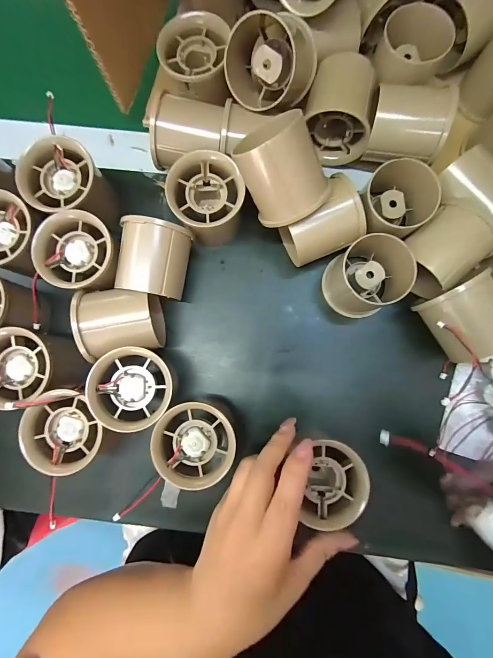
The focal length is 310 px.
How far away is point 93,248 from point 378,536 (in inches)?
12.48

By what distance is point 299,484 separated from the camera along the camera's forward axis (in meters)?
0.17

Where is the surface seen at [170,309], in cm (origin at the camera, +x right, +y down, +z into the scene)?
(-6.6, -1.7, 26.9)

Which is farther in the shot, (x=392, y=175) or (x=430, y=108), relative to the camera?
(x=392, y=175)

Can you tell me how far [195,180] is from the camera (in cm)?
22.7

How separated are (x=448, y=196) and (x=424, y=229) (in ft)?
0.09

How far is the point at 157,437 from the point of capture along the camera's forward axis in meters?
0.21

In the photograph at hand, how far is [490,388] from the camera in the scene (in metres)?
0.23

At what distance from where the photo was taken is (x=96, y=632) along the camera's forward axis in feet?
0.67

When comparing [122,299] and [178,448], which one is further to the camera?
[122,299]

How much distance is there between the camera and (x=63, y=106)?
1045 mm

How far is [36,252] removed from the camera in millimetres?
220

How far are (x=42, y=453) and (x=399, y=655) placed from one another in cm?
33.8

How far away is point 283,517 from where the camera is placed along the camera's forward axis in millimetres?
166

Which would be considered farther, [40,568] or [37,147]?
[40,568]

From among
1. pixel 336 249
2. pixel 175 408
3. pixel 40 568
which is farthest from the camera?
pixel 40 568

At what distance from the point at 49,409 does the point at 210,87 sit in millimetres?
266

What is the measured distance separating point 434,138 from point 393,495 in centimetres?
27.9

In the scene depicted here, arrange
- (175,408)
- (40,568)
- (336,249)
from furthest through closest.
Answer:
(40,568)
(336,249)
(175,408)

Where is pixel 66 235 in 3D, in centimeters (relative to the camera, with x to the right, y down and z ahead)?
(-13.1, -6.8, 22.5)

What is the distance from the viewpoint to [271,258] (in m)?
0.27

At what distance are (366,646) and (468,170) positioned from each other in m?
0.40

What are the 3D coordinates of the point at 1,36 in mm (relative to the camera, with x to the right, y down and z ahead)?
(-667, -796, 842)
